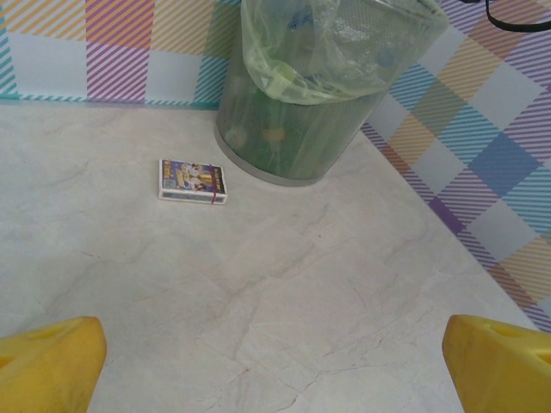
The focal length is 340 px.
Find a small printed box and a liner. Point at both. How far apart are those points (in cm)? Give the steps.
Small printed box: at (192, 181), depth: about 44.5 cm
Liner: at (301, 77), depth: about 39.3 cm
Offset in the image plane: about 18.2 cm
Depth offset = 44.5 - 39.3 = 5.2 cm
Distance = sqrt(offset in the image plane^2 + depth offset^2) = sqrt(18.2^2 + 5.2^2) = 18.9 cm
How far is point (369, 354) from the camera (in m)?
0.39
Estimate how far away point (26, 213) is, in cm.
35.2
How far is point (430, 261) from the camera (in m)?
0.55
